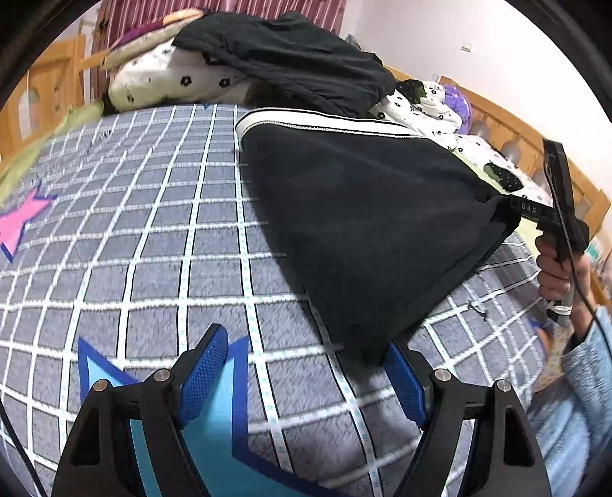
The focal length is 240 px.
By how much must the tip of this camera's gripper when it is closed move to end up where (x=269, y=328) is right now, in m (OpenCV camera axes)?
(-0.019, 0.002, 0.006)

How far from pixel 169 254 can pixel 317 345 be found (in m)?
0.123

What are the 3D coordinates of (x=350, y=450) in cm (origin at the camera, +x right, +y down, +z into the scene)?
(2.5, 9.6, 9.3)

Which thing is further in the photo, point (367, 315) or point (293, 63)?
point (293, 63)

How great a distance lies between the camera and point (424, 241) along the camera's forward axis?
0.162 meters

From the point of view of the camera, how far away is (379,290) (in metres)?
0.126

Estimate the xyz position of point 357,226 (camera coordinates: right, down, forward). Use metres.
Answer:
(0.039, -0.028, 0.160)

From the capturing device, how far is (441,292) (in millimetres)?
142

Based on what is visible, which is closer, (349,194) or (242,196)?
(349,194)

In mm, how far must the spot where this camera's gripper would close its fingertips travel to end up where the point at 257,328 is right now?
26

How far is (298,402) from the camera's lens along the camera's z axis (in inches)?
4.30

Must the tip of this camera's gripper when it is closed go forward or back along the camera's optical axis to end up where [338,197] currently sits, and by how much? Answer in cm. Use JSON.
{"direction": "forward", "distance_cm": 4.7}

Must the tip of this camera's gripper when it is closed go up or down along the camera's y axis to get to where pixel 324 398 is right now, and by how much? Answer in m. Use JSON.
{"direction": "down", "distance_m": 0.037}

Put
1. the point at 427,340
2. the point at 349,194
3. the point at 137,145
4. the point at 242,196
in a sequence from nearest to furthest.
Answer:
the point at 427,340, the point at 349,194, the point at 242,196, the point at 137,145

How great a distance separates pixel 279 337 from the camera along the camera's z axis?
0.134 meters

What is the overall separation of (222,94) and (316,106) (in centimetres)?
23.7

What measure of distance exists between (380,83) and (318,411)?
63.2 centimetres

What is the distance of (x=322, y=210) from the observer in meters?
0.167

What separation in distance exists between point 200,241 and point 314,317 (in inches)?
4.11

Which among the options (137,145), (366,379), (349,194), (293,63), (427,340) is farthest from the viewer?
(293,63)

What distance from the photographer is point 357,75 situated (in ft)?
1.278

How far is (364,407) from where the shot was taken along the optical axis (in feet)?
0.367

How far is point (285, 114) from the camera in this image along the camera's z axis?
234mm

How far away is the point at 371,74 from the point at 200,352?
61.1 cm

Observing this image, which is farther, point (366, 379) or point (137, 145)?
point (137, 145)

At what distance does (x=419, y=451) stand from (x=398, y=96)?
1.195 meters

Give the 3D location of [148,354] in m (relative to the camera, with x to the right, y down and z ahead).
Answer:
(-0.086, 0.050, 0.105)
